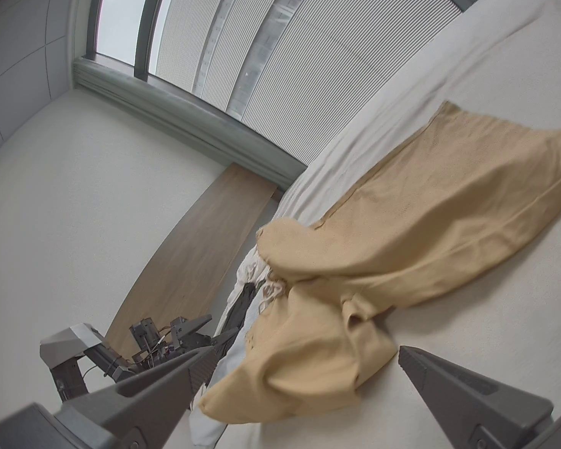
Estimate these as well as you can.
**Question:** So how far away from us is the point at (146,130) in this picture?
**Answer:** Looks like 1401mm.

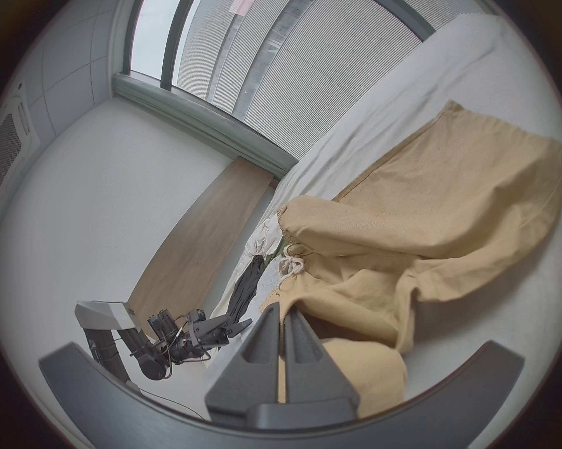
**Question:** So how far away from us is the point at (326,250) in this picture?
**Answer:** Looks like 205mm.

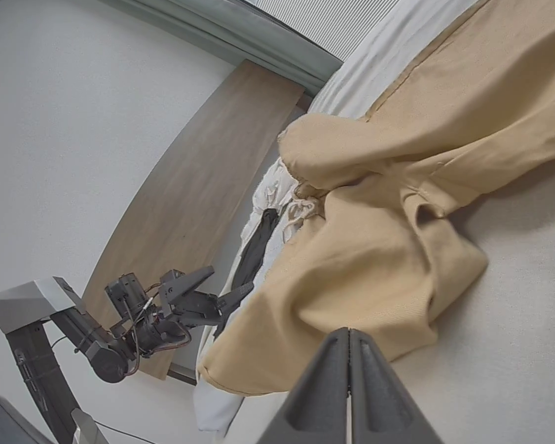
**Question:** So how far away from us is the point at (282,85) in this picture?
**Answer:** Looks like 1325mm.

